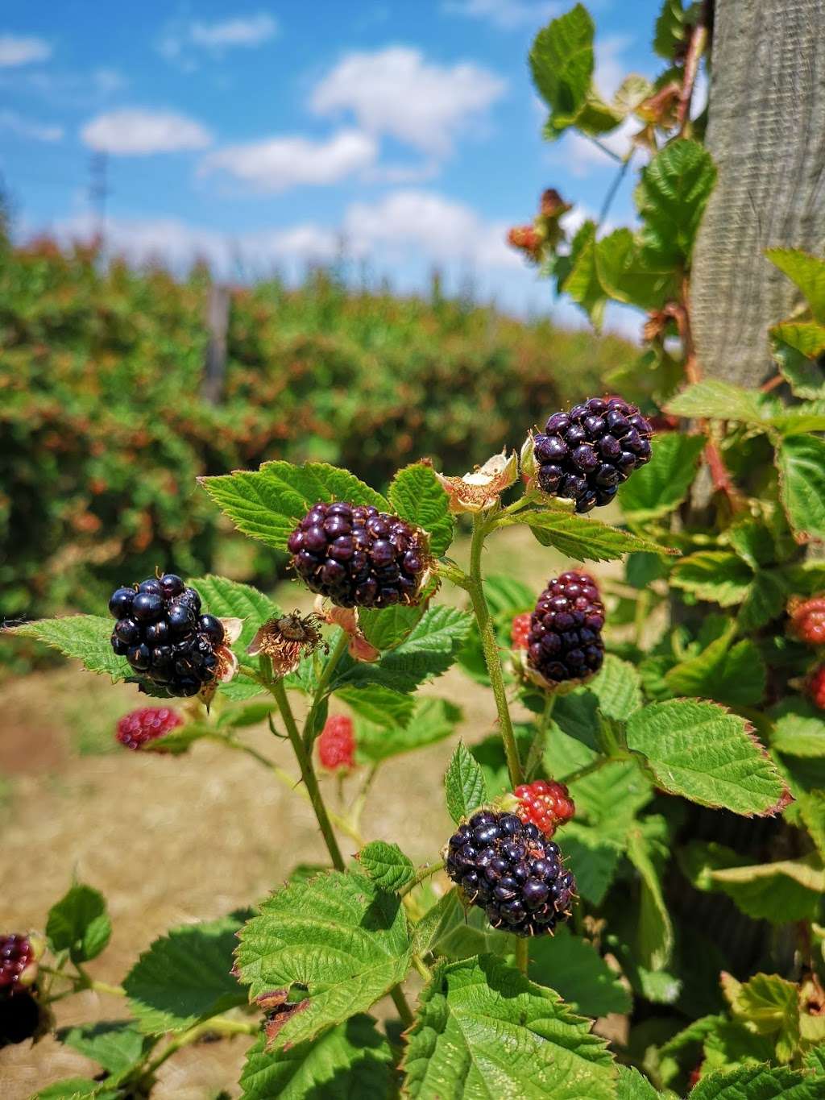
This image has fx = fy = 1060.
Input: How far away does the ripe blackberry located at (x=358, y=556) sit from the point where this was shot in centimetres? Number only.
Output: 18.0
Input: Camera distance of the unripe red berry located at (x=147, y=725) in centimetres? Number only.
Output: 28.3
Input: How far into the scene is the green serrated leaf located at (x=283, y=496), counting from the camera in centimetres? Number only.
Output: 20.7
Input: How far away from the viewer does the berry stem located at (x=491, y=650) sit in centimetres? Number only.
Output: 21.0
Input: Please report the distance between the lens and the point at (x=764, y=225). Give it in centimetres. Number only.
Output: 30.1
